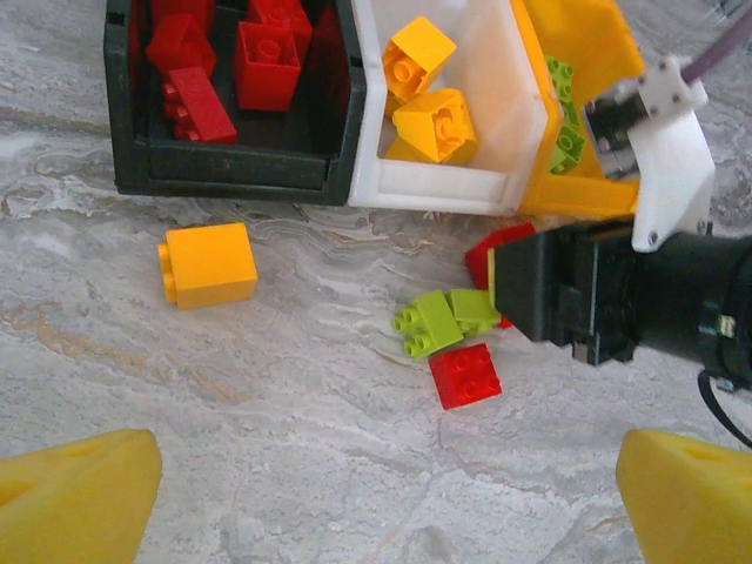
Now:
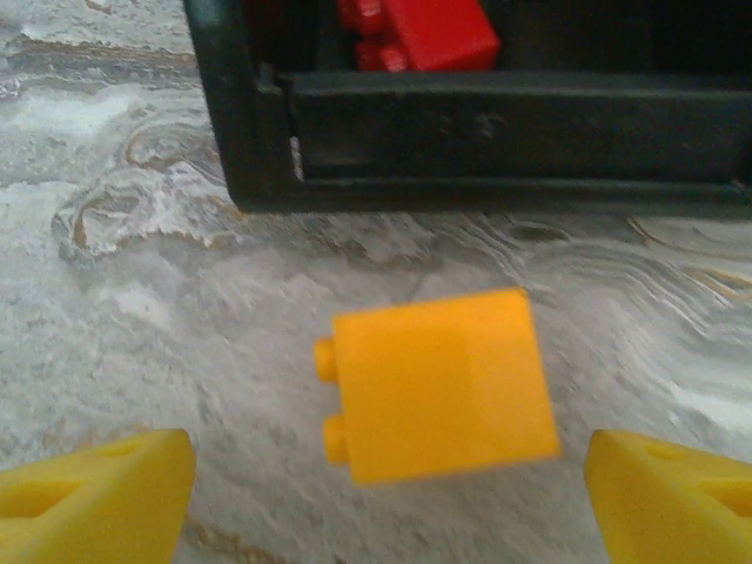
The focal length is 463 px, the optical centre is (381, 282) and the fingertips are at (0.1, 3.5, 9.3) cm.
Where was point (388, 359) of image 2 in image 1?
[191, 246]
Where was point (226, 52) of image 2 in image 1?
[123, 127]
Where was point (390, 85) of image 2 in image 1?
[190, 146]
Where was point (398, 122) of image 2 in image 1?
[192, 160]
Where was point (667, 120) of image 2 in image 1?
[293, 166]
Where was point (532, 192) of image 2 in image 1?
[248, 190]
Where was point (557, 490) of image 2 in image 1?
[270, 319]
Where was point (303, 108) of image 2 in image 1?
[154, 152]
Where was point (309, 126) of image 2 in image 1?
[156, 159]
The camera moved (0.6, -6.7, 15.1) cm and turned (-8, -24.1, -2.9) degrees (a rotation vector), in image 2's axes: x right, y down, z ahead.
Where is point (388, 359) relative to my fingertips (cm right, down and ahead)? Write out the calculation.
Same point in image 1: (191, 246)
Lens distortion: small
Without the rotation = (191, 246) rotated by (8, 24.1, 2.9) degrees = (398, 180)
Parallax in y = 180 − 359 = -179 px
Pixels from centre = 180 − 282 = -102 px
Depth = (focal length × move down − pixels from centre × move ahead) ÷ parallax = (463 × (-6.7) − (-102) × 15.1) ÷ (-179) = (-3102.1 − (-1540.2)) ÷ (-179) = -1561.9 ÷ (-179) = 8.7 cm
Right of the camera = (x − centre x) × depth ÷ focal length = (388 − 381) × 8.7 ÷ 463 = 0.1 cm
Down from the camera = (y − centre y) × depth ÷ focal length = (359 − 282) × 8.7 ÷ 463 = 1.4 cm
From the fingertips = (right, down, depth) − fingertips = (0.1, 1.4, 8.7) − (0.1, 3.5, 9.3) = (0.0, -2.1, -0.6) cm
Between the fingers? no
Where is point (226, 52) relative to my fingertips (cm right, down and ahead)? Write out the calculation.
Same point in image 1: (123, 127)
Lens distortion: small
Without the rotation = (123, 127) rotated by (8, 24.1, 2.9) degrees = (342, 68)
Parallax in x = 342 − 226 = 116 px
Pixels from centre = 342 − 381 = -39 px
Depth = (focal length × move right − pixels from centre × move ahead) ÷ parallax = (463 × 0.6 − (-39) × 15.1) ÷ 116 = (277.8 − (-588.9)) ÷ 116 = 866.7 ÷ 116 = 7.5 cm
Right of the camera = (x − centre x) × depth ÷ focal length = (226 − 381) × 7.5 ÷ 463 = -2.5 cm
Down from the camera = (y − centre y) × depth ÷ focal length = (52 − 282) × 7.5 ÷ 463 = -3.7 cm
From the fingertips = (right, down, depth) − fingertips = (-2.5, -3.7, 7.5) − (0.1, 3.5, 9.3) = (-2.6, -7.2, -1.8) cm
Between the fingers? no
